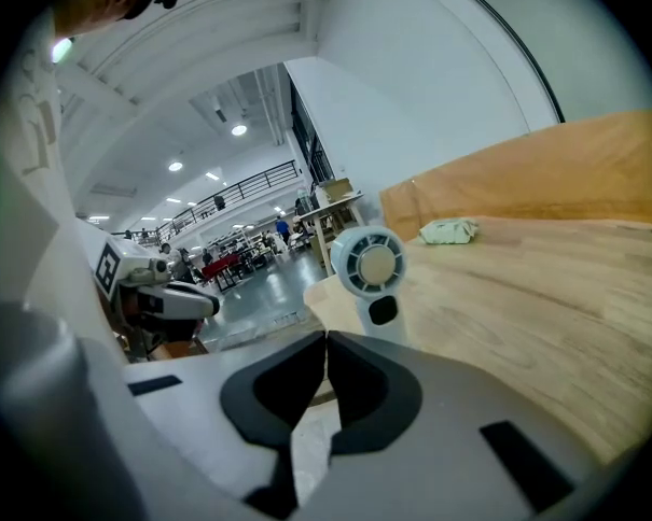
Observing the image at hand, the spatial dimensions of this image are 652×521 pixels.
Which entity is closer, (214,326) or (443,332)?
(443,332)

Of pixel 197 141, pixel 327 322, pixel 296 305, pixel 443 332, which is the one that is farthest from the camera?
pixel 197 141

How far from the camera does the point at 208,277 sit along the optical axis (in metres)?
3.270

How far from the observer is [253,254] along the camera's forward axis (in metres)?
4.474

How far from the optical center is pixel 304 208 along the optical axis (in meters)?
1.392

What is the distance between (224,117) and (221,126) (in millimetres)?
859

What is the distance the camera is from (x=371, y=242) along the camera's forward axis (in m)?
0.121

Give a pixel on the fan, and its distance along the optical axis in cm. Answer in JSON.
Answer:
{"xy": [373, 268], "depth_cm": 12.3}

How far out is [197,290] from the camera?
0.193m

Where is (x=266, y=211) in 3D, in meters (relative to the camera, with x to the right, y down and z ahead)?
(-1.789, -1.467, 4.642)

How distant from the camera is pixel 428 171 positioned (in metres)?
0.709

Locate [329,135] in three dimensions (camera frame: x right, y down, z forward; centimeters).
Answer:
(3.4, -165.7, 182.6)

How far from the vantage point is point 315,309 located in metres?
0.399

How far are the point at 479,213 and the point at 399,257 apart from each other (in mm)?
734

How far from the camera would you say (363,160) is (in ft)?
4.546

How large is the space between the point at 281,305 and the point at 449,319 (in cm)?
172.4

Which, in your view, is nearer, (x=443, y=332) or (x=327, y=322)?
(x=443, y=332)

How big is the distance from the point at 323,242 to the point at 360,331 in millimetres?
1155
